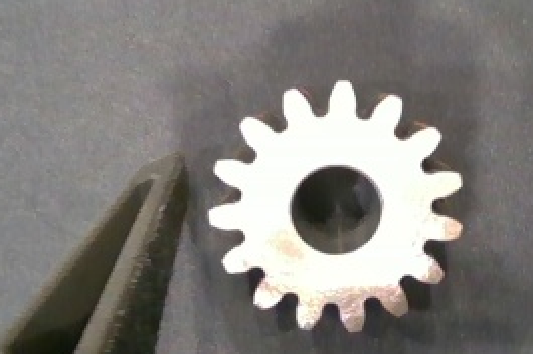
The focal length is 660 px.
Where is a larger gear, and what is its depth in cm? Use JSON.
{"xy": [332, 143], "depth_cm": 10.7}
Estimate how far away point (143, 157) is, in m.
0.134
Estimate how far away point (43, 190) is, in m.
0.135
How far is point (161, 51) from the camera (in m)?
0.131
